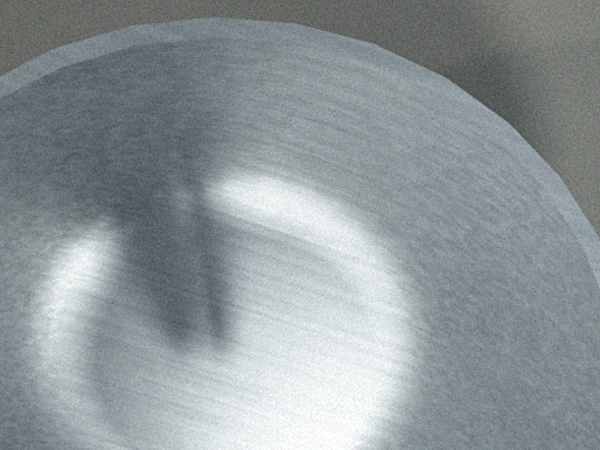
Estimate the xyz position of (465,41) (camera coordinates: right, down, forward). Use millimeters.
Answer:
(34, -38, 133)

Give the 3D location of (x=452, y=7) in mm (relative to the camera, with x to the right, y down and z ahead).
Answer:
(31, -45, 131)

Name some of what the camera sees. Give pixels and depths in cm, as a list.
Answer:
- bowl (250, 280): 13.8 cm

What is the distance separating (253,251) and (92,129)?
4.3 cm

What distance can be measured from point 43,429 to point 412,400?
0.083 m

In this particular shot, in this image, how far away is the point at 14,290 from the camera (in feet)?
0.425

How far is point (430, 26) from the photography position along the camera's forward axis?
13.2 centimetres

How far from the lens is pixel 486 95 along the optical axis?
0.136m

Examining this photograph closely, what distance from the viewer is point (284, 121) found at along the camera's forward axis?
119 mm

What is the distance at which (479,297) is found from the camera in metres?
0.131

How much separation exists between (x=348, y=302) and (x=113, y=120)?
2.49 inches

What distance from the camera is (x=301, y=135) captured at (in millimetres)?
121

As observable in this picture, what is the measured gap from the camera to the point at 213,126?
4.72 inches

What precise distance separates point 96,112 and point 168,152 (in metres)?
0.018

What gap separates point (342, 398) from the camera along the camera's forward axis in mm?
146
